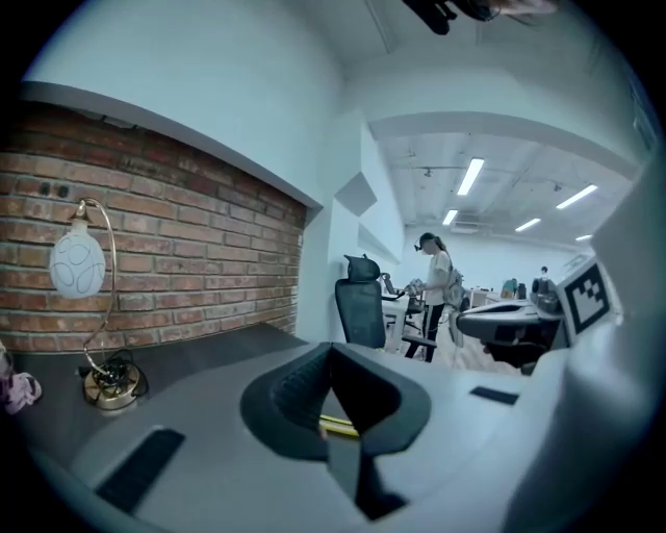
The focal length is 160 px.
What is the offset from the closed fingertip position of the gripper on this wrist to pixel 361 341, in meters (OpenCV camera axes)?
(0.159, 0.378, 0.734)

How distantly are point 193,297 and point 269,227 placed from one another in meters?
0.45

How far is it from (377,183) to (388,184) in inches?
73.21

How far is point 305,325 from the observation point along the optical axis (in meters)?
0.92

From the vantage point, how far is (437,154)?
1973mm

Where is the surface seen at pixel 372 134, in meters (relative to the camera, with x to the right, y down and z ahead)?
(0.298, -1.001, 0.958)

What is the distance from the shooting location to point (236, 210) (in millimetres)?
568

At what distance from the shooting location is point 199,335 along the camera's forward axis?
0.46m

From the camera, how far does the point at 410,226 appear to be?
4455mm

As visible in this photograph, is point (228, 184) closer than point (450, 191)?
Yes

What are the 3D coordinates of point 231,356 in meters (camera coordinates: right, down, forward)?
(-0.319, 0.283, 0.406)

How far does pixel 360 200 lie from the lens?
101.7cm

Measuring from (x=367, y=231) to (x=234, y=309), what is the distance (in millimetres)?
1385

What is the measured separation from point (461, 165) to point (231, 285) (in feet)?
11.78

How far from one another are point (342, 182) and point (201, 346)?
0.99 m

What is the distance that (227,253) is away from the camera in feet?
1.82

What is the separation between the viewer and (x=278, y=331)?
25.67 inches

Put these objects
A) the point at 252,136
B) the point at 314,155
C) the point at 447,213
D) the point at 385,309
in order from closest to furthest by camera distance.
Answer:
the point at 252,136 < the point at 314,155 < the point at 385,309 < the point at 447,213

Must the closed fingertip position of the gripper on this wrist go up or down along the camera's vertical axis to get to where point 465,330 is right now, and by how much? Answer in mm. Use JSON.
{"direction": "down", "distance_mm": 24}

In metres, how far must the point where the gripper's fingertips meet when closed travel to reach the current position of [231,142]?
0.63

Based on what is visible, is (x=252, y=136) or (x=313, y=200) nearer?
(x=252, y=136)

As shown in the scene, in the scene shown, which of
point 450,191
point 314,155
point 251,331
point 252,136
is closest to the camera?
point 252,136

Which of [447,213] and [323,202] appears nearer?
[323,202]

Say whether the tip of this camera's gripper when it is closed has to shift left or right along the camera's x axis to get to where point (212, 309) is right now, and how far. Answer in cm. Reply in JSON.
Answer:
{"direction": "left", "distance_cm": 47.0}

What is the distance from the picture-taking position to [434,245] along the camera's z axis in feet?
5.06

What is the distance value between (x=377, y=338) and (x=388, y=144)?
2739 millimetres

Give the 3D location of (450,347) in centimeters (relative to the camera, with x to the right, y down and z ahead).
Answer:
(187.6, 128.0, 199.8)
